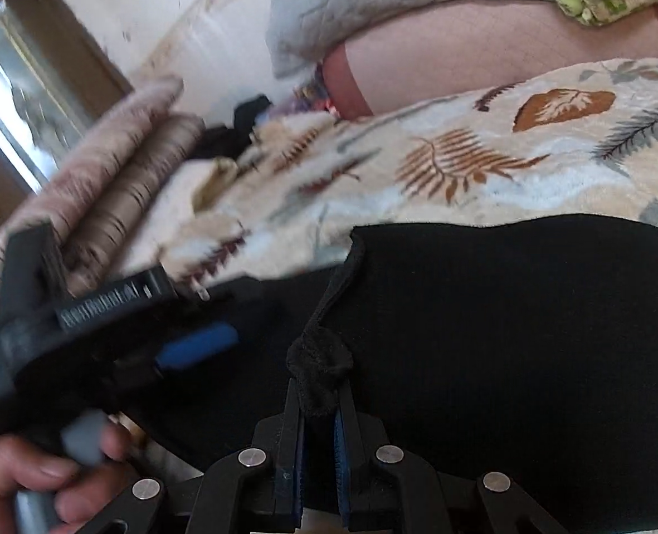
> how far away is the spot at (63, 178) from the camera in this shot
46.2 cm
> how far away is the spot at (281, 139) from the camera in this shot
71.5 cm
> how far away is the spot at (127, 345) from the camera in this shot
13.1 cm
> how far away is the spot at (168, 363) from the camera in this shot
15.0 cm
> how far away is the spot at (540, 302) from the camera in this shot
12.5 cm
> how far away is the spot at (197, 490) from the camera in this shot
6.1 cm
